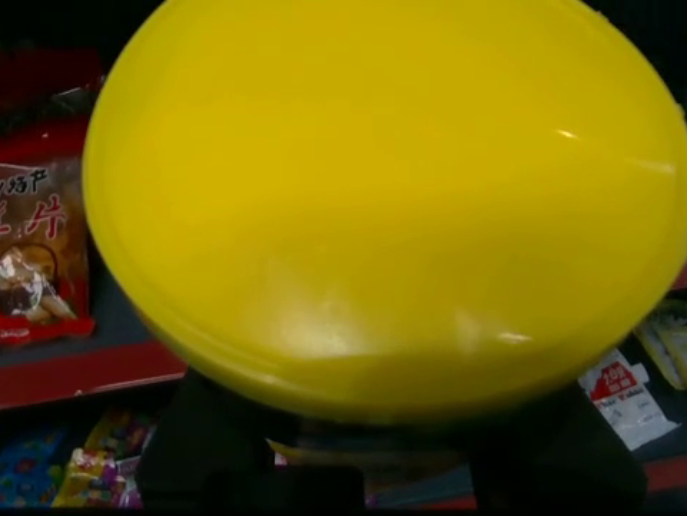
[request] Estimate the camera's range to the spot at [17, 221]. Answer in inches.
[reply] The distance from the camera to the spot at [17, 221] is 18.6 inches.
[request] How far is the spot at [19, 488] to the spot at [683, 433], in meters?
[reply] The direct distance between the spot at [19, 488] and the spot at [683, 433] works out to 1.099 meters.
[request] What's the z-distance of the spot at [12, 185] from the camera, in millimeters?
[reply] From the viewpoint of this photo, the spot at [12, 185] is 500 millimeters away.
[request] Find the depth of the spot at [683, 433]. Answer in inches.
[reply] The spot at [683, 433] is at a depth of 27.7 inches.
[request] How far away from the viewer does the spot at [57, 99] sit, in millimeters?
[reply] The depth of the spot at [57, 99] is 552 millimeters.
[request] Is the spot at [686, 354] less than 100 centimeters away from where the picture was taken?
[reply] yep
